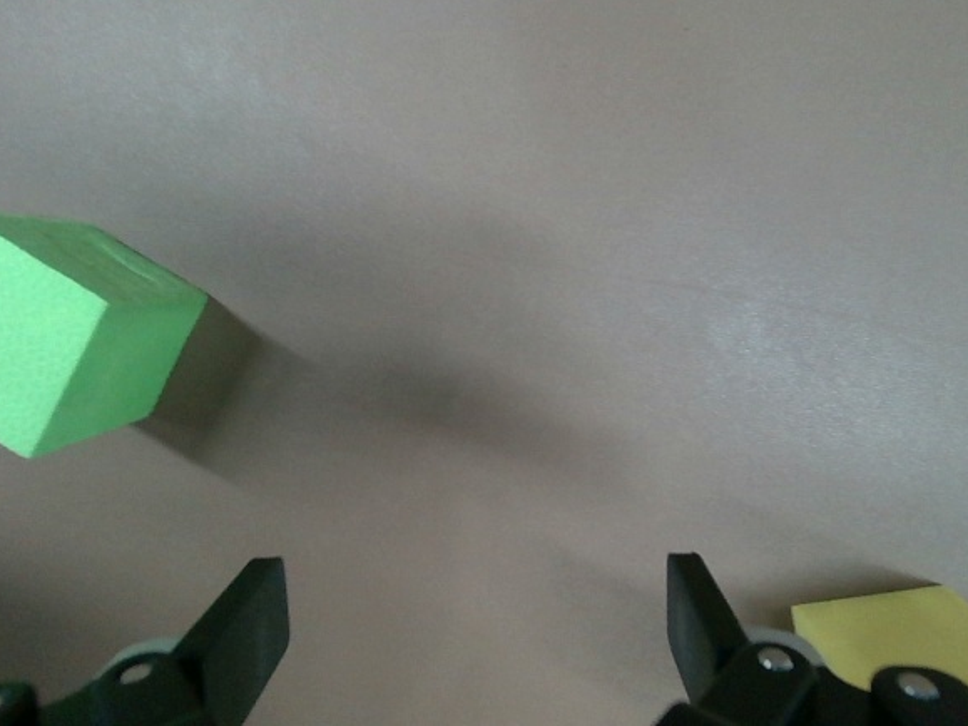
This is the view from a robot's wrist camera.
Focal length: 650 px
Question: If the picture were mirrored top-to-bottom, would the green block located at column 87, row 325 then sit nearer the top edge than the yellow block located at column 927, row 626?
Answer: No

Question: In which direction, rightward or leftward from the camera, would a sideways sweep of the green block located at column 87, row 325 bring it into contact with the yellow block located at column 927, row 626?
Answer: Rightward

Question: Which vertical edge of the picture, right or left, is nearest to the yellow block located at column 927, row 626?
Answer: Right

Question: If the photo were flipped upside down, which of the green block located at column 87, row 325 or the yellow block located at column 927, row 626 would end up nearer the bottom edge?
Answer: The green block

